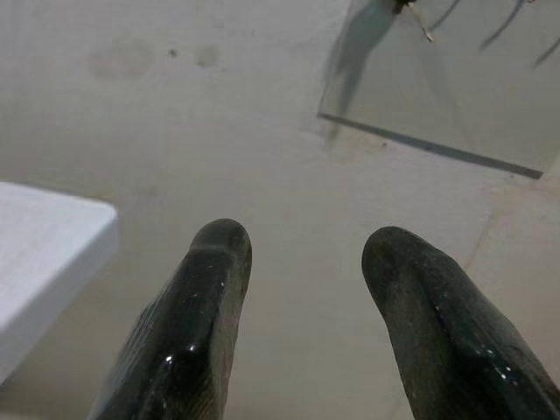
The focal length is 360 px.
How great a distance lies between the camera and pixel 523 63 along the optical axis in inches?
14.50

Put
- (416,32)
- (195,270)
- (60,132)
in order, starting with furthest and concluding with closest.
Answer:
(60,132)
(416,32)
(195,270)

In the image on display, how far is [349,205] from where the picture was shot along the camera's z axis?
1.500ft

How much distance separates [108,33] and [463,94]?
395 millimetres

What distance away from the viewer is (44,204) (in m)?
0.331

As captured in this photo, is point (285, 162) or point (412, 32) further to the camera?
point (285, 162)

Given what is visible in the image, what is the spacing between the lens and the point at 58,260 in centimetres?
27.3

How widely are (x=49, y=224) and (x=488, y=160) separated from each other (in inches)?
18.39

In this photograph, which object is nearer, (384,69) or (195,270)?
(195,270)

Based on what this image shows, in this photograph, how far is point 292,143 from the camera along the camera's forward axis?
426 millimetres

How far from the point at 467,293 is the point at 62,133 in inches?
19.61

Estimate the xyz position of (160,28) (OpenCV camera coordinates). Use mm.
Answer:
(-136, -198, 380)

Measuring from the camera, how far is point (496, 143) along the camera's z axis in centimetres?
40.8

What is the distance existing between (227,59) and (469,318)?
0.390m

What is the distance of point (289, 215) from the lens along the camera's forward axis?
47.0 centimetres

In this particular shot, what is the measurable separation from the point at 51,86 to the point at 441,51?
441 millimetres

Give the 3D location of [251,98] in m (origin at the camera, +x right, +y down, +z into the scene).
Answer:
(-0.039, -0.129, 0.406)

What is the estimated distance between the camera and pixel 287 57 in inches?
15.13

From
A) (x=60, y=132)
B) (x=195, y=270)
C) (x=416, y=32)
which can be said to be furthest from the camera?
(x=60, y=132)

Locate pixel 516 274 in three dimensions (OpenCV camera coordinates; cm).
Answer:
(32.0, 8.8, 49.0)

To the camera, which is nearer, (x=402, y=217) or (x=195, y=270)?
(x=195, y=270)

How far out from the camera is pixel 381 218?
46.3cm

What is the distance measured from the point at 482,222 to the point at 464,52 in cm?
21.4
